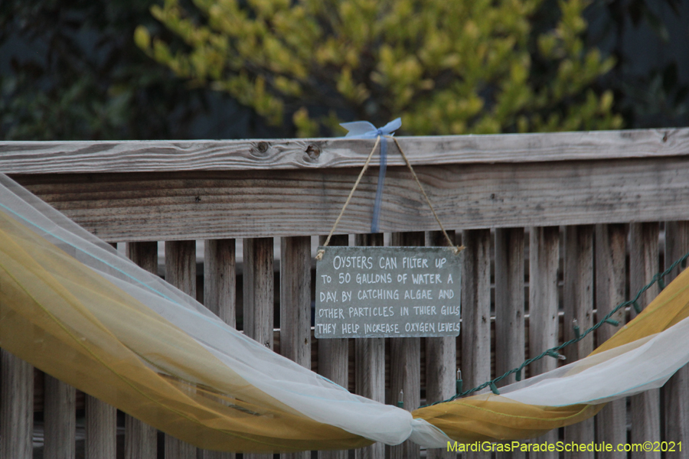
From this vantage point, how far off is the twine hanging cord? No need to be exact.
104 centimeters

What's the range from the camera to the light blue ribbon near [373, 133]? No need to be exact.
106 centimeters

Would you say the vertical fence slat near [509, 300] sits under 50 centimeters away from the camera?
no

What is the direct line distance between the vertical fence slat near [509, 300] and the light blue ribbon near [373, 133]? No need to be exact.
28 centimeters

